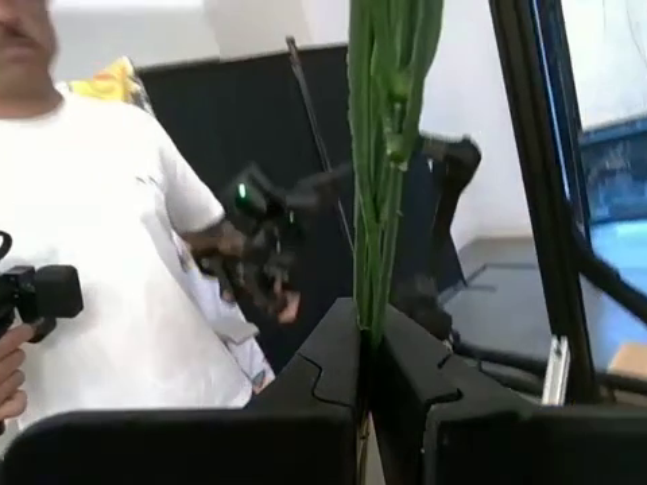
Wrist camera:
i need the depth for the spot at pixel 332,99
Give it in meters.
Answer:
2.434 meters
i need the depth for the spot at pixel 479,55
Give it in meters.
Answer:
3.176 meters
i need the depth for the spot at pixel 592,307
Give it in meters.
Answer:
0.544 meters
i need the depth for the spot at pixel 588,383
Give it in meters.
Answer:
0.571 meters
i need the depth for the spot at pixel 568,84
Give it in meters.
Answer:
2.463 meters
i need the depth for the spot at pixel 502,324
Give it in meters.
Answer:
2.428 meters
